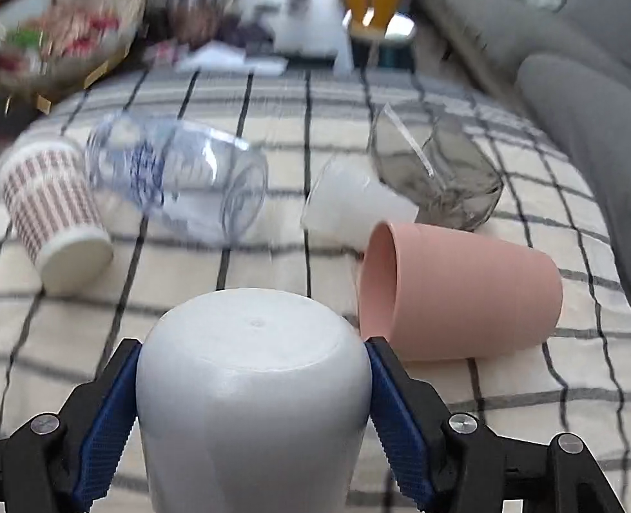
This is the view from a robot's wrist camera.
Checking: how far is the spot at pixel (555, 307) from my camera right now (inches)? That's 7.4 in.
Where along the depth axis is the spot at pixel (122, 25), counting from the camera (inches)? 19.3 in from the camera.
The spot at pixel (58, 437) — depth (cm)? The camera is 6.1 cm from the spot at pixel (58, 437).
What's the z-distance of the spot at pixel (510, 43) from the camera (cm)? Maybe 92.4 cm.
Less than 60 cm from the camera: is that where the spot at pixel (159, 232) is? yes
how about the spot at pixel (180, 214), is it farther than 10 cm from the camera yes
